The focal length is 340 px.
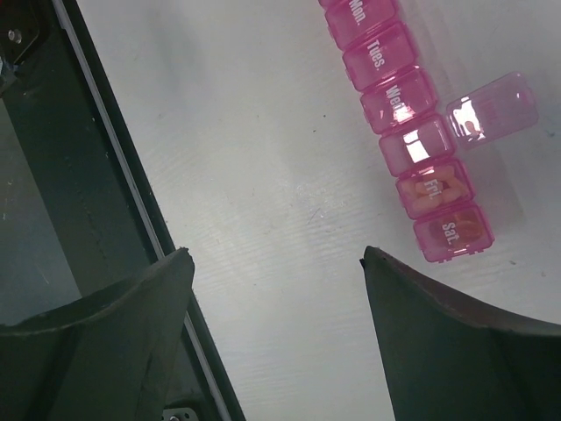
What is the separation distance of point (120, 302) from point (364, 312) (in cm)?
20.5

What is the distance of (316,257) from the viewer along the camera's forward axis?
0.265 m

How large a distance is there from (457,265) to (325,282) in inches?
3.68

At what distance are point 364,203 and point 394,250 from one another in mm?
39

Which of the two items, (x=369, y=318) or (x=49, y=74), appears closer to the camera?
(x=369, y=318)

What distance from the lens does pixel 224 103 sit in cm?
27.4

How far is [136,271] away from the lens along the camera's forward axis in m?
0.355

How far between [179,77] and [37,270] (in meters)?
0.330

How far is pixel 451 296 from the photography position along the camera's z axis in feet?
0.299

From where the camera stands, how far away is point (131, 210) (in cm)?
34.5

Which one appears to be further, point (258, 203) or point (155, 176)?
point (155, 176)

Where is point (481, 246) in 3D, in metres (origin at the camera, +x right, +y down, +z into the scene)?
(0.114, 0.018, 0.194)

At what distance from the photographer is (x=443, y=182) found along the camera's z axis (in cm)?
19.8

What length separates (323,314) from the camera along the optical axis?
0.272 metres

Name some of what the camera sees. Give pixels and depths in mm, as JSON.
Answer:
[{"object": "strip", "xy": [412, 132], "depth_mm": 202}]

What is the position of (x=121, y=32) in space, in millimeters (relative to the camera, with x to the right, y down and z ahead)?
(-146, -166, 308)

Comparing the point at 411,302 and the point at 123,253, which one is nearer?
the point at 411,302

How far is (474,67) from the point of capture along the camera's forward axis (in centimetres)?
19.8
